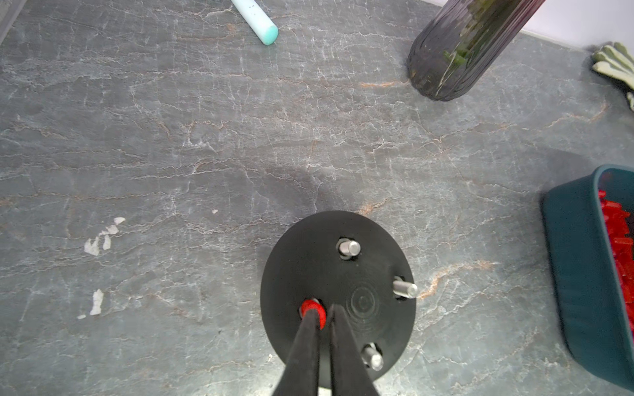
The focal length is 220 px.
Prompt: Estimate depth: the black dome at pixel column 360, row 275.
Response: It's 5.1 inches away.

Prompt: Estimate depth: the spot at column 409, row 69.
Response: It's 13.1 inches away.

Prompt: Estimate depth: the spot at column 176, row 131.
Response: It's 9.8 inches away.

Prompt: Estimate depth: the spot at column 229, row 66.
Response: It's 11.0 inches away.

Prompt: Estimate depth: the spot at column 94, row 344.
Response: It's 7.5 inches away.

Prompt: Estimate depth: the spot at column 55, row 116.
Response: It's 9.0 inches away.

